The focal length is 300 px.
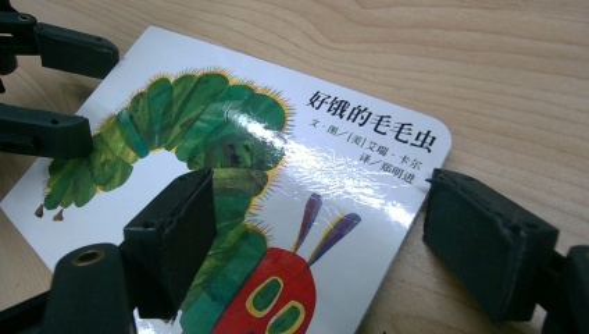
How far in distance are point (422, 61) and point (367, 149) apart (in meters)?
0.053

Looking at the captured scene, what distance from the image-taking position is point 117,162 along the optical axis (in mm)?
144

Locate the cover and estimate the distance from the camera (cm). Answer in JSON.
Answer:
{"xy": [229, 131], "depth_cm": 13.0}

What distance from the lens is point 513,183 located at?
10.0 cm

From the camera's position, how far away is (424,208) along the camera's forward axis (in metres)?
0.105

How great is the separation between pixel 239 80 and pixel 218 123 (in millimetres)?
24

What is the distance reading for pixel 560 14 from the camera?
0.120 m

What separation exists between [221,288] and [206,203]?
0.036 metres

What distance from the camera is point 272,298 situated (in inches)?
3.84

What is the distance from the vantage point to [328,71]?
14.5 cm

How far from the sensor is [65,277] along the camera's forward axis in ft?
0.179

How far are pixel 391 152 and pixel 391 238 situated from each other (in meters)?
0.030

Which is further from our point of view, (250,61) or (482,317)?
(250,61)

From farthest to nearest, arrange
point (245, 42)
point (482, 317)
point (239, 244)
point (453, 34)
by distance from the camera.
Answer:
1. point (245, 42)
2. point (453, 34)
3. point (239, 244)
4. point (482, 317)

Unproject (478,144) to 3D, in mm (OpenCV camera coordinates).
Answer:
(67, -8, 109)

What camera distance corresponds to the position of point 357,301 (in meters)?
0.090

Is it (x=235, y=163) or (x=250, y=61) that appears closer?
(x=235, y=163)

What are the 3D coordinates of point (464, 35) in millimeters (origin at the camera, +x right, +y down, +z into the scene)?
(74, -57, 130)
